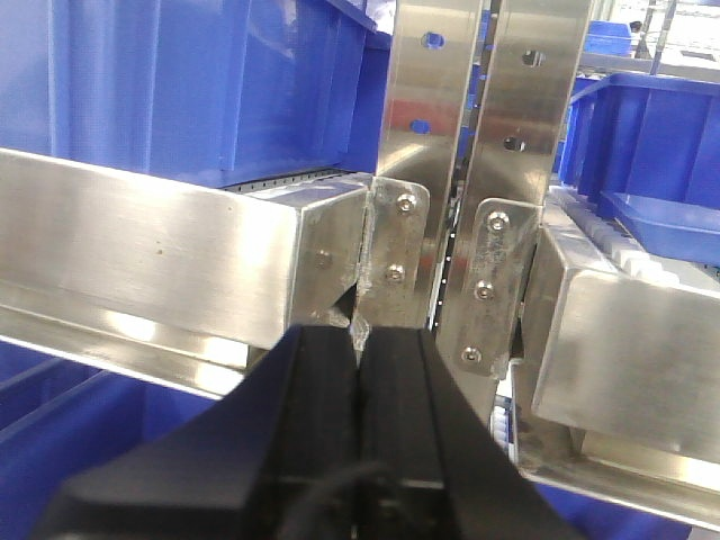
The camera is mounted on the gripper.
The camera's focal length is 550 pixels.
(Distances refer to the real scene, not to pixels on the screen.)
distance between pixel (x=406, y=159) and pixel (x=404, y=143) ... 1.0 centimetres
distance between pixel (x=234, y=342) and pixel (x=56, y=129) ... 15.4 centimetres
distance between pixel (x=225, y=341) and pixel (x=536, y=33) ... 23.4 centimetres
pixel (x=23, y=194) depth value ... 26.0 centimetres
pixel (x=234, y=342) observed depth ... 25.4 centimetres
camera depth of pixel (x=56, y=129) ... 29.7 centimetres
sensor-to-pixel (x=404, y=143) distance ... 34.8 centimetres
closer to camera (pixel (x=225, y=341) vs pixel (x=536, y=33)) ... pixel (x=225, y=341)
